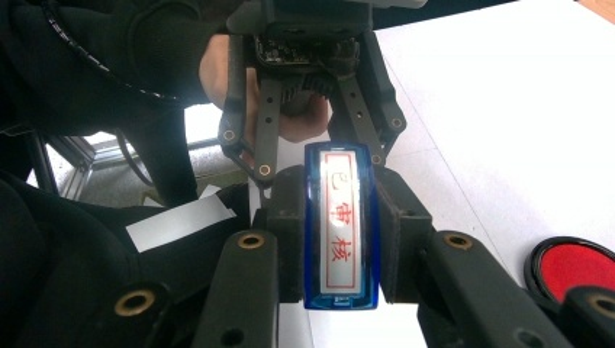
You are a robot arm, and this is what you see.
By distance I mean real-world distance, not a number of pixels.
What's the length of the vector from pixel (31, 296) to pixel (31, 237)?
roughly 45 millimetres
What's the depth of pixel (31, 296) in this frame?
roughly 239 millimetres
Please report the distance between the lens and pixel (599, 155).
roughly 296 millimetres
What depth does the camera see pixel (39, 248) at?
roughly 254 millimetres
